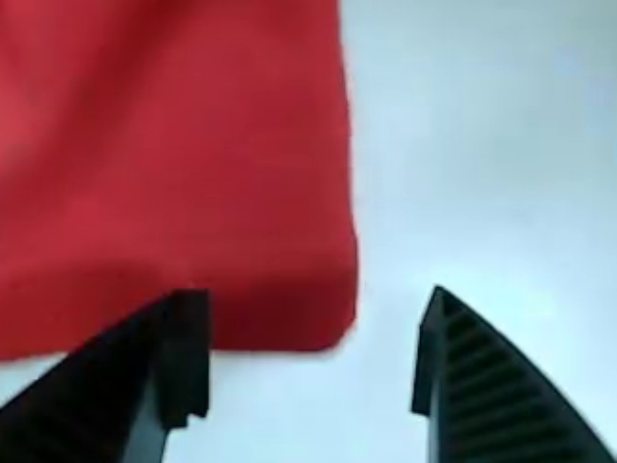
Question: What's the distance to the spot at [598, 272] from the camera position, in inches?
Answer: Around 6 inches.

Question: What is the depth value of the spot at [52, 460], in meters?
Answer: Around 0.10 meters.

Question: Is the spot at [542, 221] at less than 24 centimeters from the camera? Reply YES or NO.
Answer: YES.

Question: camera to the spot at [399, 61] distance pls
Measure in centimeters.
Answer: Around 13 centimeters.

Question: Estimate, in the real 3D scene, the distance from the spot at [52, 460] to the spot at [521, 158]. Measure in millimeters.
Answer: Around 83 millimeters.

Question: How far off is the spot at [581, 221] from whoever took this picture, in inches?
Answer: Around 6 inches.

